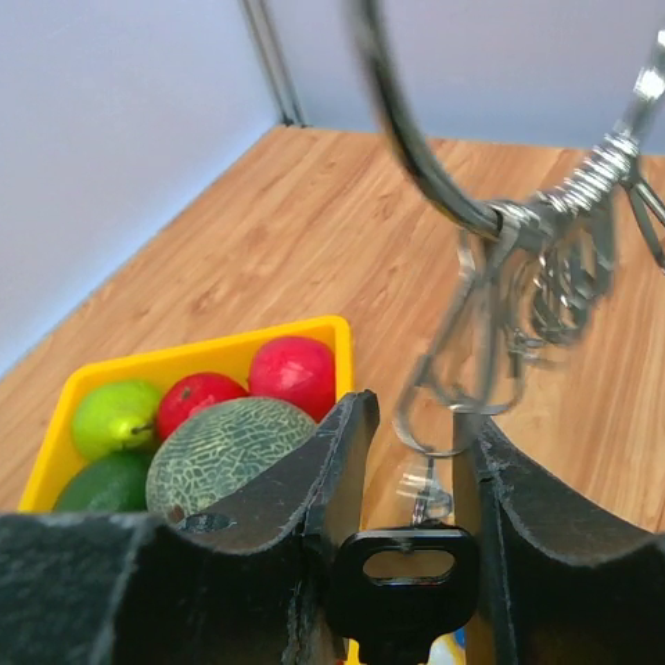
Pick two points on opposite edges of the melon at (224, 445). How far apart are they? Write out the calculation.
True span ≈ 10.1 cm
Opposite edges: (147, 501), (286, 402)
Apparent span = sqrt((286 - 147)^2 + (501 - 402)^2) = 171 px
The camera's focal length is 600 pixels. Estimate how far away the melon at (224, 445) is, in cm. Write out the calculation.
Depth = focal length * true span / apparent span = 600 * 10.1 / 171 = 35.4 cm
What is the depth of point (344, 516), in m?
0.095
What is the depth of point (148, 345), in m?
0.615
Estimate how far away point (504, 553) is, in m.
0.063
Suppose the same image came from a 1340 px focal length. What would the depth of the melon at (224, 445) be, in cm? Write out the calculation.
Depth = focal length * true span / apparent span = 1340 * 10.1 / 171 = 79.1 cm
